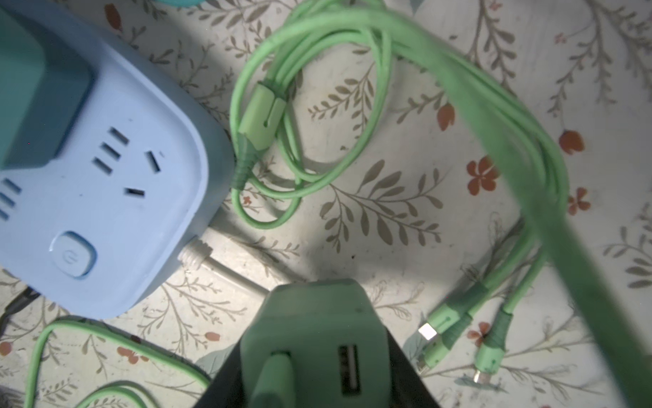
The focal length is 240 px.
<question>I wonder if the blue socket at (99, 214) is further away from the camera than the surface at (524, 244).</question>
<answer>no</answer>
